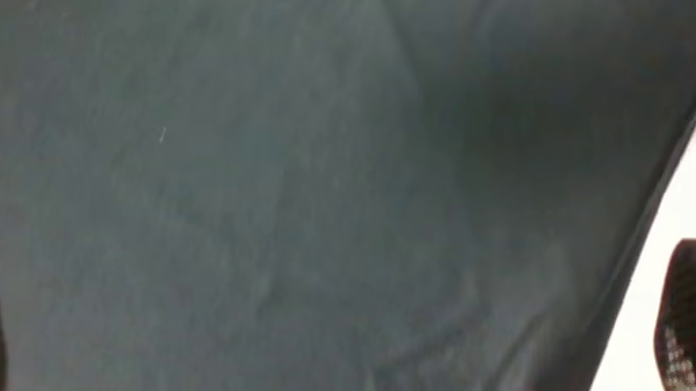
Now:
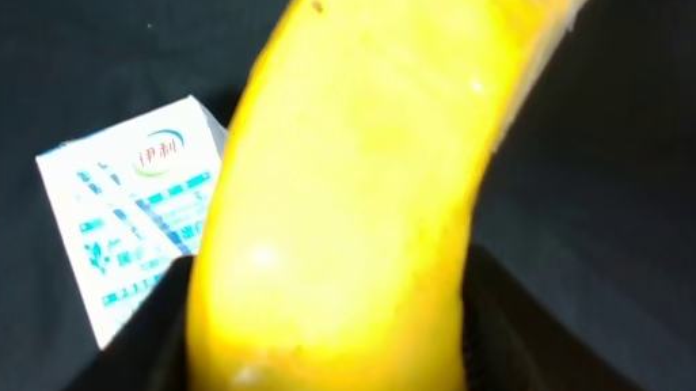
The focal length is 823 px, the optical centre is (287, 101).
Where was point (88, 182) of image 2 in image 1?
out of view
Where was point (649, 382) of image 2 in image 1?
out of view
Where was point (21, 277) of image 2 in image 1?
out of view
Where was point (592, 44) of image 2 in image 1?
out of view
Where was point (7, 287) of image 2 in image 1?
out of view
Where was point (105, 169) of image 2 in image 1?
out of view
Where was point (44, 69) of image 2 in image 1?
out of view
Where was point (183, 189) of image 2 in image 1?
out of view
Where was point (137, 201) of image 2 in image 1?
out of view
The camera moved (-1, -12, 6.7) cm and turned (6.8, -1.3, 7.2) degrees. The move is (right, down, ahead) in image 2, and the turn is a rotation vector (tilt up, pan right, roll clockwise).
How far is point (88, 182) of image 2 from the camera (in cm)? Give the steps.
Match in image 1: out of view, so can't triangulate
Estimated depth ≈ 29.4 cm
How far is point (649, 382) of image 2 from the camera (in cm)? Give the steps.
Match in image 1: out of view, so can't triangulate
Estimated depth ≈ 30.5 cm
